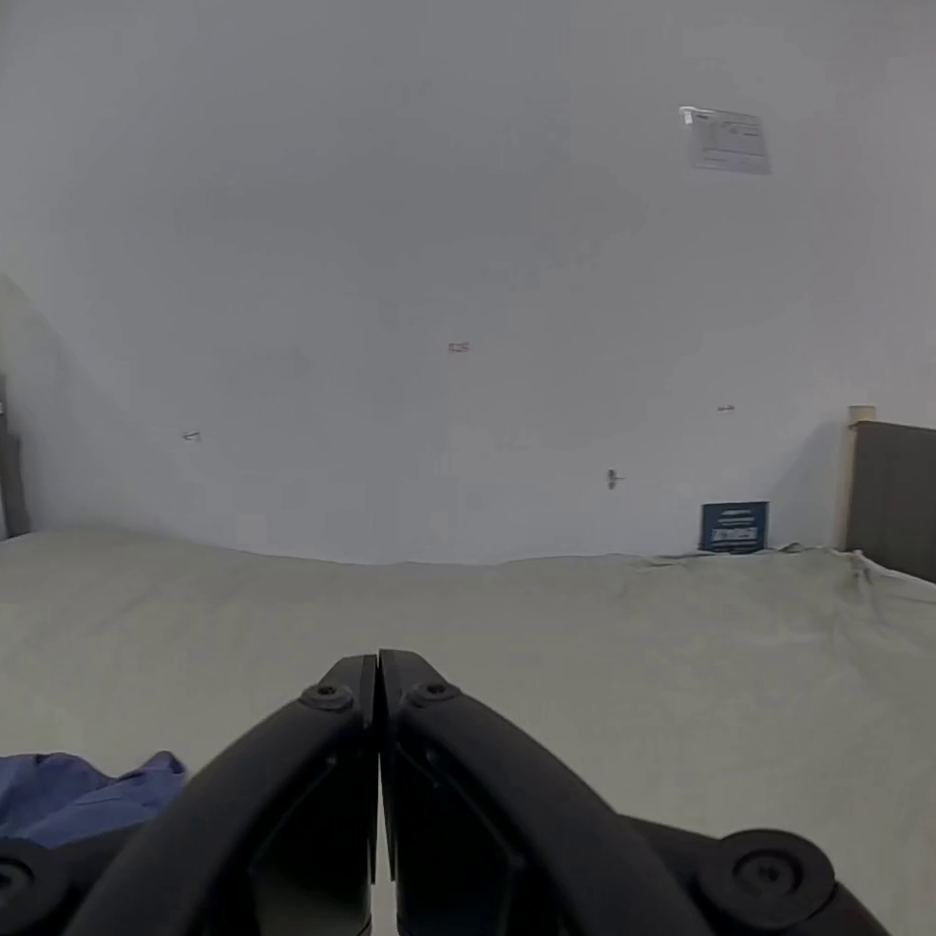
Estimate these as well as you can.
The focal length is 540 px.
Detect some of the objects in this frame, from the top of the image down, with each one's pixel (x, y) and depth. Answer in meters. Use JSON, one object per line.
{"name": "white paper sign", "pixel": [722, 140], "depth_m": 1.007}
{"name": "dark blue box", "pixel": [726, 527], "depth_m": 1.075}

